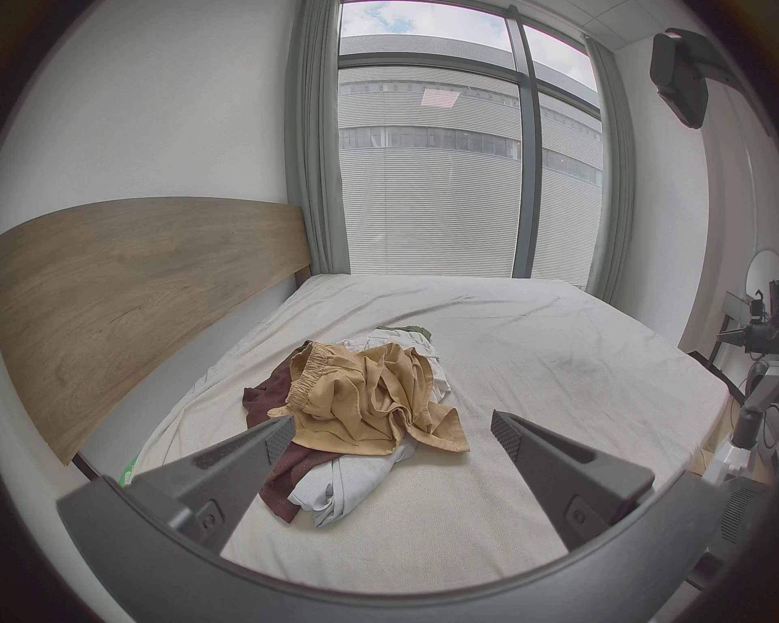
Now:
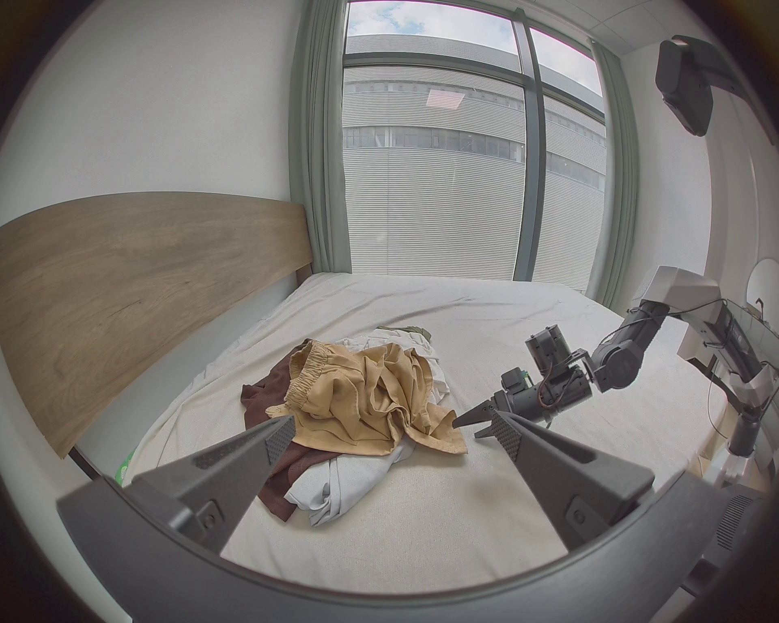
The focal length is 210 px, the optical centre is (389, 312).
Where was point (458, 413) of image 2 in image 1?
[459, 411]
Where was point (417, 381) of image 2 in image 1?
[418, 380]
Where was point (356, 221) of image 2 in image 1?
[354, 222]
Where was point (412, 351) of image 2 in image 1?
[412, 350]
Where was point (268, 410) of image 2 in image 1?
[270, 412]
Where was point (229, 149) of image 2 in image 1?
[226, 153]
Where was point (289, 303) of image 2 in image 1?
[289, 305]
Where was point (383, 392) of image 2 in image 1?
[384, 392]
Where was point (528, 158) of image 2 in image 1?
[524, 155]
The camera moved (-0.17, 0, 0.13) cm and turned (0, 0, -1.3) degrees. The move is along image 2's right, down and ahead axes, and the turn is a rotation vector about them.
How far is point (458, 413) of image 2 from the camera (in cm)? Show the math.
In image 1: (459, 411)
Lens distortion: too large to triangulate
Depth by eye ~ 40.2 cm
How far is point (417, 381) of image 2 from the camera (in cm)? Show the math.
In image 1: (418, 380)
Lens distortion: small
Corrected for the turn = (418, 380) rotated by (0, 0, 1.3) degrees = (416, 381)
Parallax in x = 416 - 417 = -1 px, too small to triangulate
Depth by eye ~ 40.4 cm
